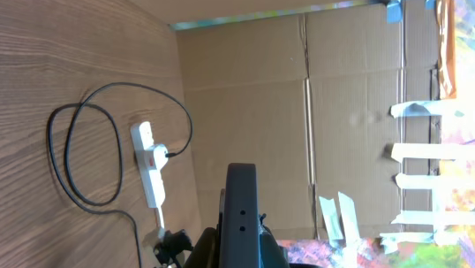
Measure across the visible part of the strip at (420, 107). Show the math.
Actual span: about 21.1 cm
Opposite edges: (390, 108), (458, 107)
Span in pixels = sqrt((458 - 390)^2 + (108 - 107)^2) = 68 px
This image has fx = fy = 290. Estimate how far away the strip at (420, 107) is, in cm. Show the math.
Depth = focal length * actual span / span in pixels = 290 * 21.1 / 68 = 90.0 cm
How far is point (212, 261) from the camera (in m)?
0.069
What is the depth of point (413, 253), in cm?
105.0
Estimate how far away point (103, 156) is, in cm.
52.0
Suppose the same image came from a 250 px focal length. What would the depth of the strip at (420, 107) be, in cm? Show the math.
Depth = focal length * actual span / span in pixels = 250 * 21.1 / 68 = 77.6 cm
